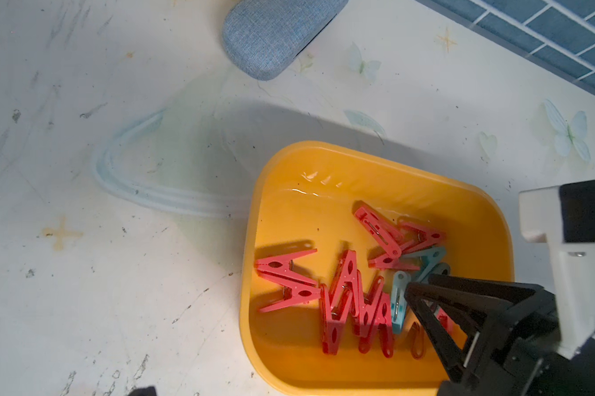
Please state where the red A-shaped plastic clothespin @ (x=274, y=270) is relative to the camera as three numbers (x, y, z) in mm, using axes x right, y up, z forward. (-19, -40, 249)
